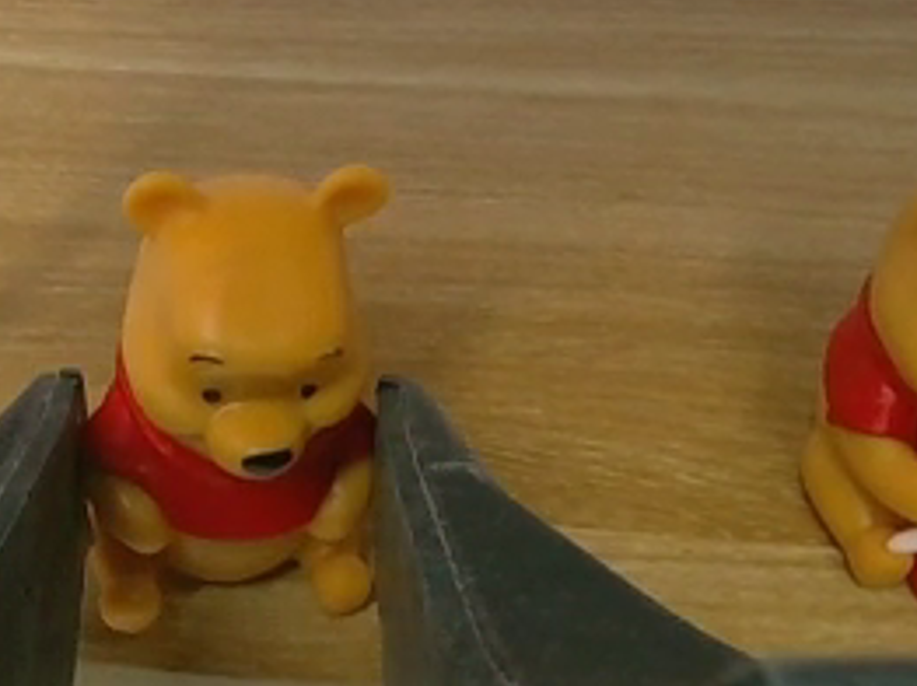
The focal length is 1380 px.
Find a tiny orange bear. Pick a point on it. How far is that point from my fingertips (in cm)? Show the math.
Where the fingertips would meet: pixel (234, 414), depth ≈ 14.9 cm
Tiny orange bear: pixel (232, 432), depth ≈ 12.2 cm
Ahead = object depth - fingertip depth = 12.2 - 14.9 = -2.7 cm
Right of the fingertips ≈ 0.1 cm
Down from the fingertips ≈ -0.2 cm
Distance = √(ahead² + right² + down²) = √((-2.7)² + 0.1² + (-0.2)²) = 2.7 cm
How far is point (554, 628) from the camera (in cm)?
8.1
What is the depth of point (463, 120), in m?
0.20
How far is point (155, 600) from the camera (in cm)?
14.5
